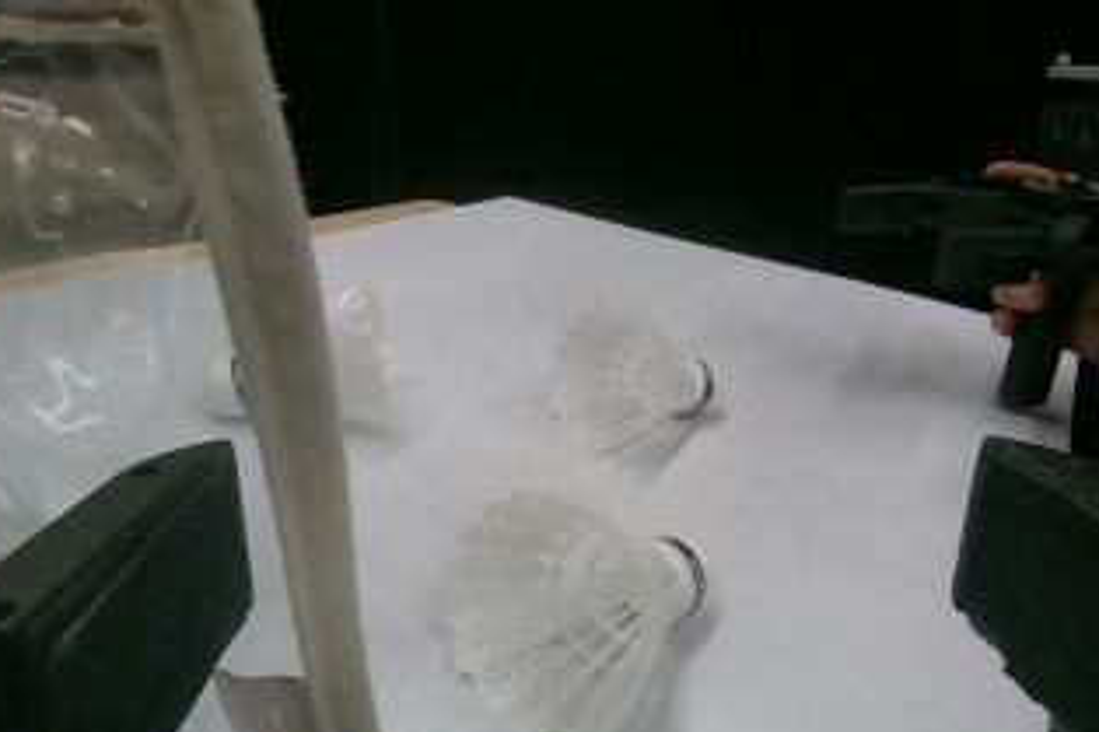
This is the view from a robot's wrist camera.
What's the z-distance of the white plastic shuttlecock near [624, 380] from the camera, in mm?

352

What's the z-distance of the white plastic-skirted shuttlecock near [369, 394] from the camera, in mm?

300

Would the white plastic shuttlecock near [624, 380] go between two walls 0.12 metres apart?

yes

